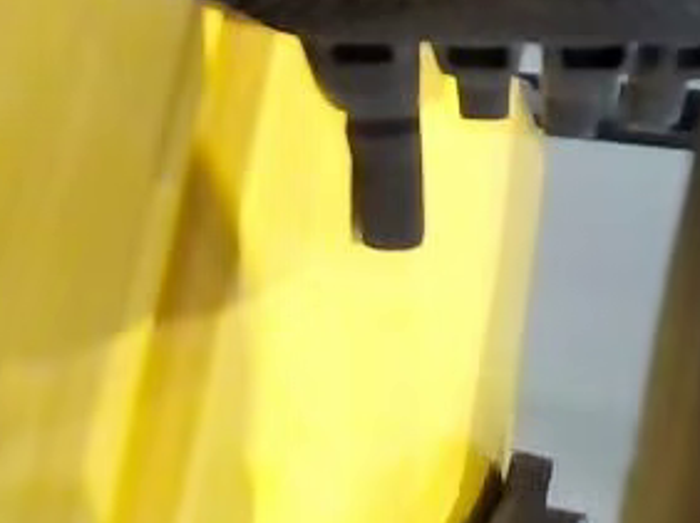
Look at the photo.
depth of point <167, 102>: 96 millimetres
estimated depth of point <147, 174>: 97 millimetres
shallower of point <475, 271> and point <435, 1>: Point <435, 1>
